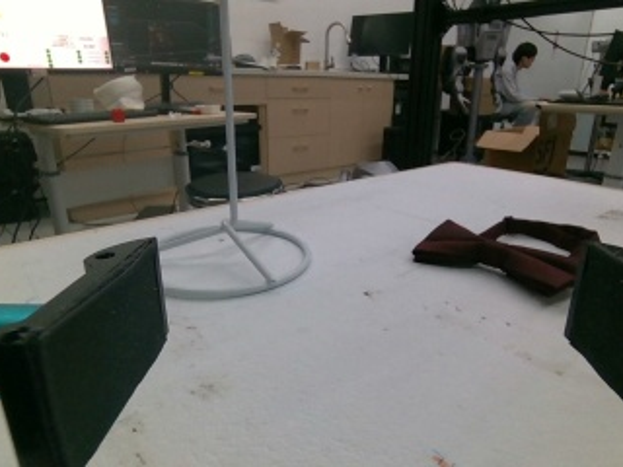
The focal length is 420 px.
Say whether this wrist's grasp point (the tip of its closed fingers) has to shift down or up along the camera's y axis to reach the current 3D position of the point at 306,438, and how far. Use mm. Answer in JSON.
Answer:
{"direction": "down", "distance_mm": 77}

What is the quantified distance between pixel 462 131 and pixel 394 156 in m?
0.753

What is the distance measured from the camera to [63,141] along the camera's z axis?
225.7 cm

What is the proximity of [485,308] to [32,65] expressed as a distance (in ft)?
5.529

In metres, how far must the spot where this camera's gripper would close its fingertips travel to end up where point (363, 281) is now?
0.194

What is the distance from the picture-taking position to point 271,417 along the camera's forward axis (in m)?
0.180

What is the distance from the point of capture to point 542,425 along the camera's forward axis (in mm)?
175

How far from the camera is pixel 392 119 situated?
361.3 cm

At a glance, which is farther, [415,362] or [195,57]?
[195,57]

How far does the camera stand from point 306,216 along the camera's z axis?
0.442 meters

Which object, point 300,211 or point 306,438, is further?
point 300,211

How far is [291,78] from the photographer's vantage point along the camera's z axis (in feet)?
9.645

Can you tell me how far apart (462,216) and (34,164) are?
8.343 ft

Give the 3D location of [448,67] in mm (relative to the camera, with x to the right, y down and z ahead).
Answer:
(1129, -1368, 3420)

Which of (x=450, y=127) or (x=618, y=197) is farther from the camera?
(x=450, y=127)

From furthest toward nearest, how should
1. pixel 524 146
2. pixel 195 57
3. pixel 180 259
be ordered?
1. pixel 524 146
2. pixel 195 57
3. pixel 180 259

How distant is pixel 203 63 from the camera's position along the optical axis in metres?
1.916

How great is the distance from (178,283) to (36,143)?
1637 millimetres

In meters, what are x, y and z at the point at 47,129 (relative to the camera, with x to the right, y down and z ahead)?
(-0.781, -0.309, 1.258)

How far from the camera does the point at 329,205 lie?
48.3 centimetres

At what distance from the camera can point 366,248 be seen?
0.362 metres

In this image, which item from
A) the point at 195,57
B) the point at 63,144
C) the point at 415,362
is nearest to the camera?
the point at 415,362

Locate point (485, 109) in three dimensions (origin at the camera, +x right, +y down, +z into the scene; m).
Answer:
(1.515, -1.075, 3.611)

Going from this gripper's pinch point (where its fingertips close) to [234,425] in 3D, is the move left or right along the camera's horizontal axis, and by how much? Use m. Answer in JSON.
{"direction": "left", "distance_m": 0.045}

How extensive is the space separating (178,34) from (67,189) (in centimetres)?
80.0

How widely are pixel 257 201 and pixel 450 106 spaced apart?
3530 millimetres

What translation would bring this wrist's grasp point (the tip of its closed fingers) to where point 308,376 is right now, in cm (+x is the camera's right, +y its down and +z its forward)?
(-1.5, 6.3, 9.3)
